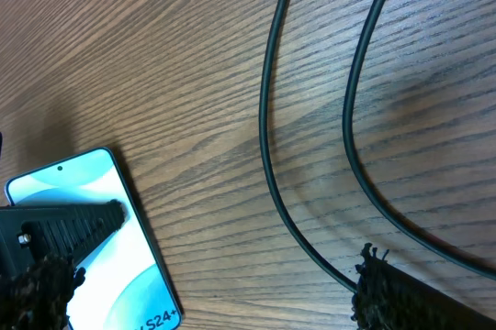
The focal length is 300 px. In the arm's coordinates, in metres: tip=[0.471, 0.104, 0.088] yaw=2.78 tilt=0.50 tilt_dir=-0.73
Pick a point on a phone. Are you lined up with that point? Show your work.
Phone: pixel (123, 299)
Going straight down, the gripper lands at: (291, 186)
Offset right in the image: about -0.125 m
Offset up in the image: about -0.113 m
Image right, in the arm's axes = (cos(yaw), sin(yaw)) = (cos(2.78), sin(2.78)) = (-0.935, 0.354)
Image up, in the arm's axes = (-sin(yaw), cos(yaw)) = (-0.354, -0.935)
Move = offset right * image right + offset up * image up = -0.125 * (-0.935, 0.354) + (-0.113) * (-0.354, -0.935) = (0.157, 0.061) m
Target = tip + move = (0.471, 0.104) + (0.157, 0.061) = (0.628, 0.165) m
Length of the move = sqrt(0.157^2 + 0.061^2) = 0.168 m
Lined up (within 0.02 m)? 0.168 >= 0.02, so no
